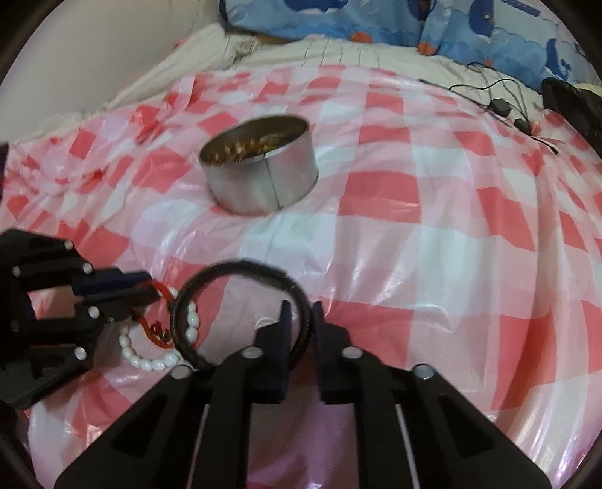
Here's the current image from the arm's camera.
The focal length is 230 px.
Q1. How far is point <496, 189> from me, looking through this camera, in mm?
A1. Roughly 143 millimetres from the viewpoint.

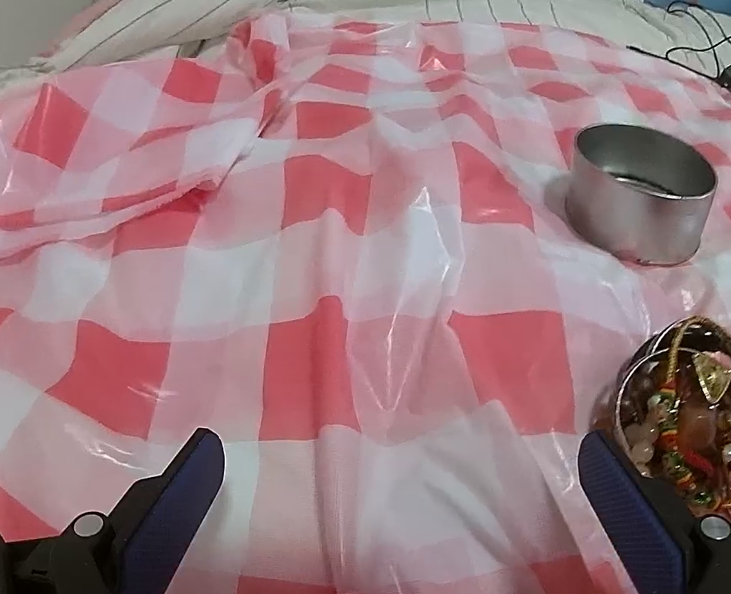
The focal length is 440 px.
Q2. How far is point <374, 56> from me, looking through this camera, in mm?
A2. Roughly 441 millimetres from the viewpoint.

